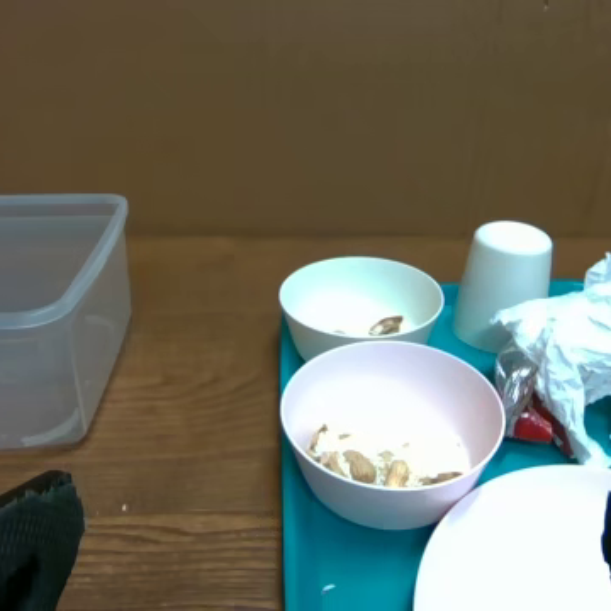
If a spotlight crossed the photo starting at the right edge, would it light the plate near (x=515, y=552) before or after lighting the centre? before
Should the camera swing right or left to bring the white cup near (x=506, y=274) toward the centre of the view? right
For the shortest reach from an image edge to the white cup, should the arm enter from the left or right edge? right
